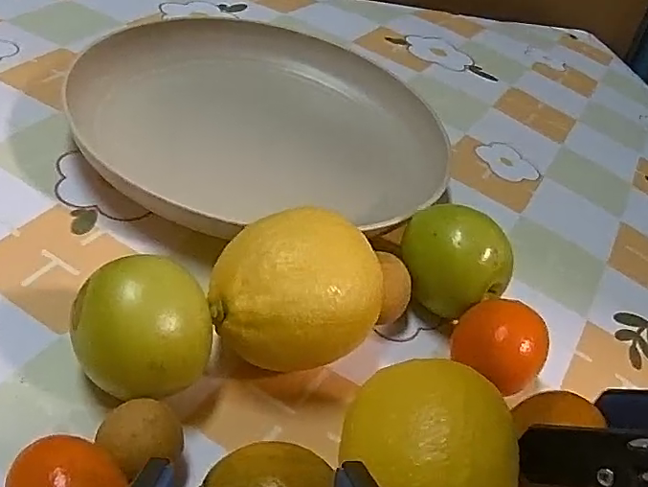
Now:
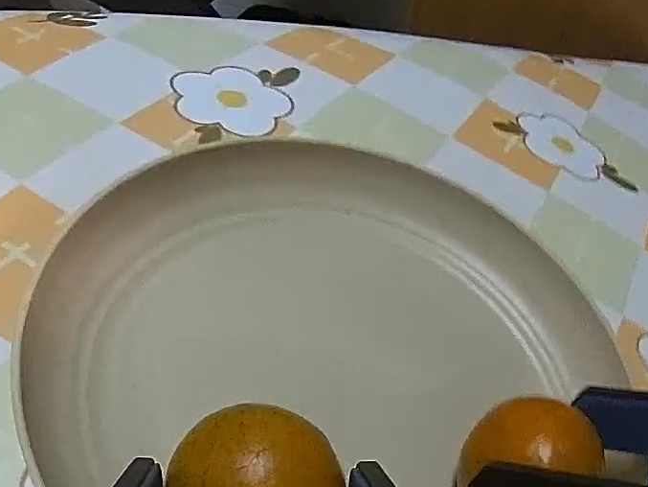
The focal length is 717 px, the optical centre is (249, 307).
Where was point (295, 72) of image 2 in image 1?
[243, 6]
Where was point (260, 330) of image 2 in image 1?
[206, 107]
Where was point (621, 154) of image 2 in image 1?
[491, 63]
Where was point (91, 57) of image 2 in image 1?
out of view
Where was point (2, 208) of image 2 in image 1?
[53, 57]
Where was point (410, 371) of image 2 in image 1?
[299, 132]
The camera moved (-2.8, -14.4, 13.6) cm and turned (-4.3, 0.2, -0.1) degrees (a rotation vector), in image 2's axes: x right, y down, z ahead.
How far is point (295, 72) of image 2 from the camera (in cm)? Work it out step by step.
Same point in image 1: (243, 6)
Lens distortion: too large to triangulate
Depth by eye ≈ 35.1 cm
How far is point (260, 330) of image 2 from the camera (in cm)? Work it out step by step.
Same point in image 1: (206, 107)
Lens distortion: small
Corrected for the turn = (206, 107) rotated by (4.3, -0.2, 0.1) degrees = (203, 48)
Parallax in y = 48 − 330 = -282 px
Pixels from centre = 48 − 307 = -259 px
Depth = (focal length × move down − pixels from centre × move ahead) ÷ parallax = (717 × (-14.4) − (-259) × 13.6) ÷ (-282) = (-10324.8 − (-3522.4)) ÷ (-282) = -6802.4 ÷ (-282) = 24.1 cm
